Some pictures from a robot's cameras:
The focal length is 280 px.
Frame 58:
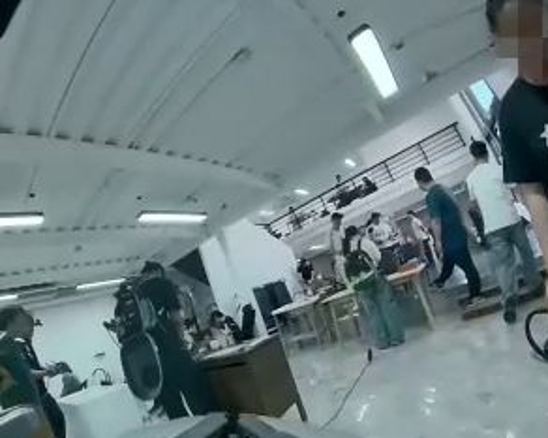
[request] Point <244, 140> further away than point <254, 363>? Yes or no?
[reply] yes
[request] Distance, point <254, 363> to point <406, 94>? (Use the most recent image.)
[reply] About 3.81 metres apart.
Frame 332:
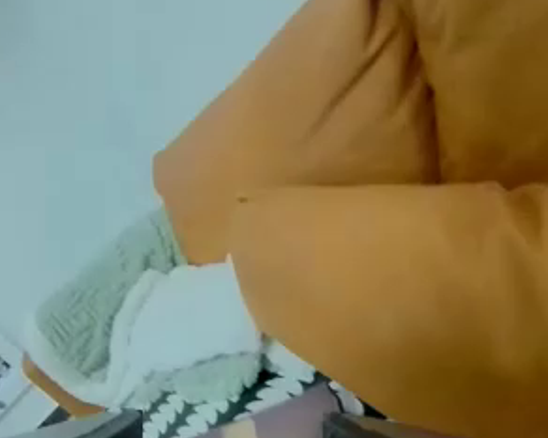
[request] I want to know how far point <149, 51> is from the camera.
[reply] Looks like 0.68 metres.
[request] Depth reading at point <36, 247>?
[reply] 1.17 metres or so.
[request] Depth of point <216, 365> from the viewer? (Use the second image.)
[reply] Approximately 0.29 metres.
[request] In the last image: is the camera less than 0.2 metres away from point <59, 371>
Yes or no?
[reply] no
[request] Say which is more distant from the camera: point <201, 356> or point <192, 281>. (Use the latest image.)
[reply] Point <192, 281> is deeper.
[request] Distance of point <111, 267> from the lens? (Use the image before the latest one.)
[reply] It's 4.71 metres away.
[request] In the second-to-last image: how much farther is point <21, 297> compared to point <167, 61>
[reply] Around 1.68 metres, I think.
